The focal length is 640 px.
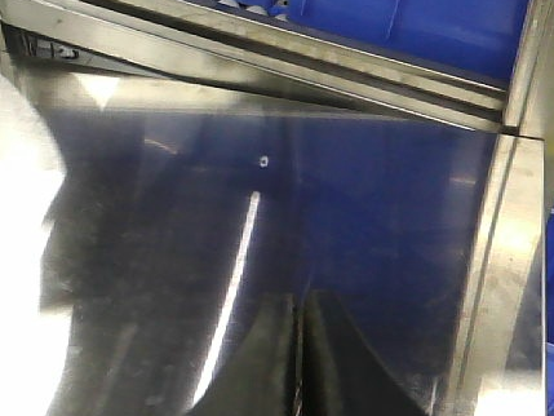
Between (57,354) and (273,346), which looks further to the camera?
(57,354)

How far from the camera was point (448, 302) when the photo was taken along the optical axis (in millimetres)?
440

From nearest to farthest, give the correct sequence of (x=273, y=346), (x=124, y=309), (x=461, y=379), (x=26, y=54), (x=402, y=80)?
(x=273, y=346)
(x=461, y=379)
(x=124, y=309)
(x=402, y=80)
(x=26, y=54)

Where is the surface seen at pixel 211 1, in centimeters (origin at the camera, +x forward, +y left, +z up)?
(70.6, 7.3, 22.9)

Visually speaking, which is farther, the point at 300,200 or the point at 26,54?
the point at 26,54

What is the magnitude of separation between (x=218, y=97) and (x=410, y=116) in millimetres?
203

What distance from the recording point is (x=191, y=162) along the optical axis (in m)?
0.576

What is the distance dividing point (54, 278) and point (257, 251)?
143mm

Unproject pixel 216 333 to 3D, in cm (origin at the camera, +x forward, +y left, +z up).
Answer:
(41.7, 3.9, -8.1)

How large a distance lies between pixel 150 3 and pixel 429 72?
317 millimetres

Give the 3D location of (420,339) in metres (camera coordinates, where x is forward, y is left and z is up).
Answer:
(0.415, -0.093, -0.085)

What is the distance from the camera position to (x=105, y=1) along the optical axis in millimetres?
734

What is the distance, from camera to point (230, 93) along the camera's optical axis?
2.241 ft

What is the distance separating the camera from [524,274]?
462mm

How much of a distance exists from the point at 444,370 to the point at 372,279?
0.086 meters

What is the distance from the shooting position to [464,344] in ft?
1.351

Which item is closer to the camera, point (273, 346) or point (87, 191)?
point (273, 346)

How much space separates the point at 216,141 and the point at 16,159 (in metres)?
0.176

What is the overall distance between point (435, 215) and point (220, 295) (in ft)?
0.631

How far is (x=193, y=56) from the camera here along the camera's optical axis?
689 mm

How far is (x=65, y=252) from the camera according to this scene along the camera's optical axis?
47.6 cm

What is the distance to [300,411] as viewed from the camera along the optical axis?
0.120m

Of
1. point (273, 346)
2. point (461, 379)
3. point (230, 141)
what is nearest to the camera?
point (273, 346)
